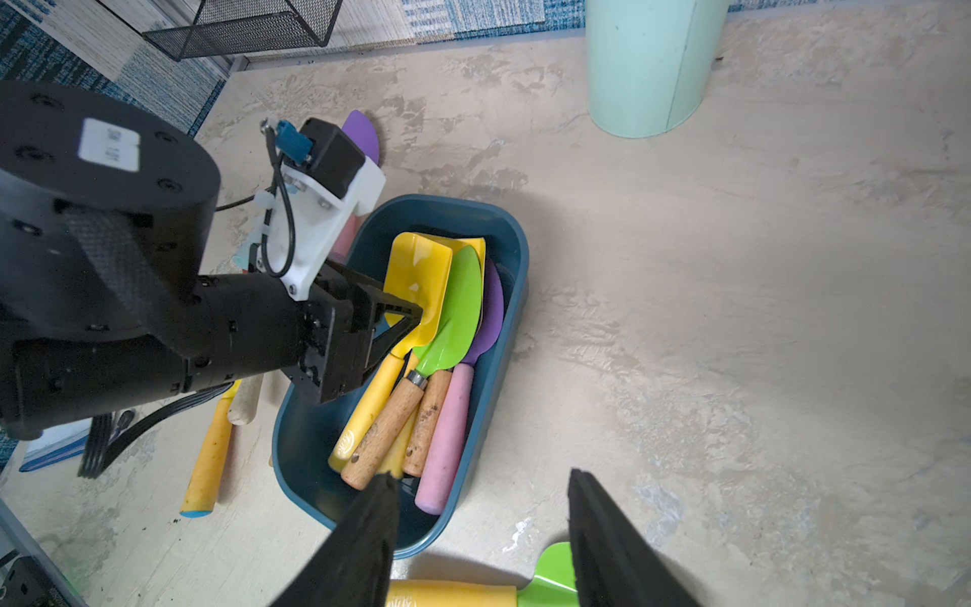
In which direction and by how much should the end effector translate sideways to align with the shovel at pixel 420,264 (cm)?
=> The horizontal offset in the image from the tool tip to the shovel at pixel 420,264 is 5.2 cm to the left.
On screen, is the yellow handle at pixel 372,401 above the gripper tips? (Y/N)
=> Y.
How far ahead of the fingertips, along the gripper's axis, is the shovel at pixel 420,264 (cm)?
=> Along the gripper's pointing direction, the shovel at pixel 420,264 lies ahead of the fingertips by 21.0 cm.
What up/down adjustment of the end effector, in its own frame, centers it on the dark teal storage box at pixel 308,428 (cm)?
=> The up/down offset of the dark teal storage box at pixel 308,428 from the tool axis, in the end effector's frame, is 13.3 cm down.
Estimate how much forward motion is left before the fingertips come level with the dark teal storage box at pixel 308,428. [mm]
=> Depth-wise, along the approach, the dark teal storage box at pixel 308,428 lies in front of the fingers by 151 mm.
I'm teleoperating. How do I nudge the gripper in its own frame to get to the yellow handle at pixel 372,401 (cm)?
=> The TCP reaches the yellow handle at pixel 372,401 after a tool-frame translation of 9.3 cm to the left, 11.5 cm down and 16.3 cm forward.
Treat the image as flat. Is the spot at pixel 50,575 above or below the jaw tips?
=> The spot at pixel 50,575 appears below the jaw tips in the image.
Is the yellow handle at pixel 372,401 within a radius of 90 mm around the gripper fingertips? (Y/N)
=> N
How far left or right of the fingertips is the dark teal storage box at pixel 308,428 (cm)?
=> Taken left-right from the claw, the dark teal storage box at pixel 308,428 is located 14.7 cm to the left.
